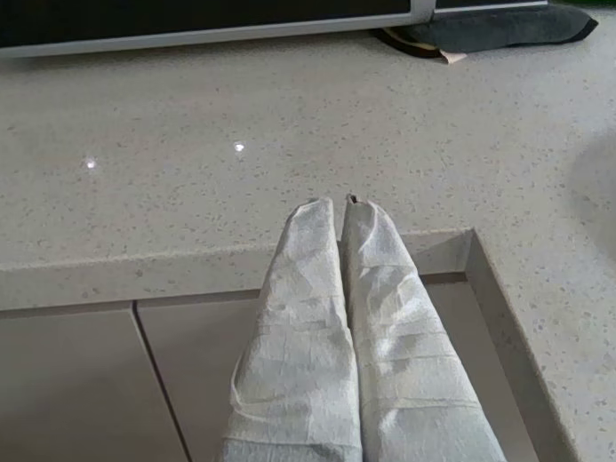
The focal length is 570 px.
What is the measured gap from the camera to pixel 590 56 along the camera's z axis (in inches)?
18.59

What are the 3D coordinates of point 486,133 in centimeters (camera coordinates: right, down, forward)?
(12.1, -6.6, 40.1)

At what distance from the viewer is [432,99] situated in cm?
43.9

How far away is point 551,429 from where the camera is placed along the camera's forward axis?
0.828ft

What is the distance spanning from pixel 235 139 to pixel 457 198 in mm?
162

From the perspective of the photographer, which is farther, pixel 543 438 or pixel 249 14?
pixel 249 14

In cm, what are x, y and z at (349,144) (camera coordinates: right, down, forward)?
(2.8, -6.0, 40.1)

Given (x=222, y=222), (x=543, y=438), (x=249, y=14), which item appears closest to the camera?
(x=543, y=438)

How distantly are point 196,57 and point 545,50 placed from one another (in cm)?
29.3

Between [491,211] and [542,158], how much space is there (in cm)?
6.5

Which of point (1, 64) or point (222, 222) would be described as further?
point (1, 64)

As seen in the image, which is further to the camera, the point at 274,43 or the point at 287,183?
the point at 274,43

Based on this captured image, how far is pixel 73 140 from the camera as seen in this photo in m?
0.413

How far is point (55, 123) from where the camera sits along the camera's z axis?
425mm

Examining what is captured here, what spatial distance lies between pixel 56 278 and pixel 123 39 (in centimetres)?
22.6

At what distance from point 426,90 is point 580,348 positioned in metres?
0.244

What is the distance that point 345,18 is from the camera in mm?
470

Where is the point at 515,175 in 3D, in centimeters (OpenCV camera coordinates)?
(12.8, -3.4, 36.5)

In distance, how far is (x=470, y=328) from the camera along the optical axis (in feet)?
1.143

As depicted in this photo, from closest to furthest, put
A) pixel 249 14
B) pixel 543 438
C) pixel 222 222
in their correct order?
pixel 543 438 < pixel 222 222 < pixel 249 14

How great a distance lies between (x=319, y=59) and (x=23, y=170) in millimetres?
255

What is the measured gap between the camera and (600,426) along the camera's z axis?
0.809 ft

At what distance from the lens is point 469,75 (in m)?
0.463
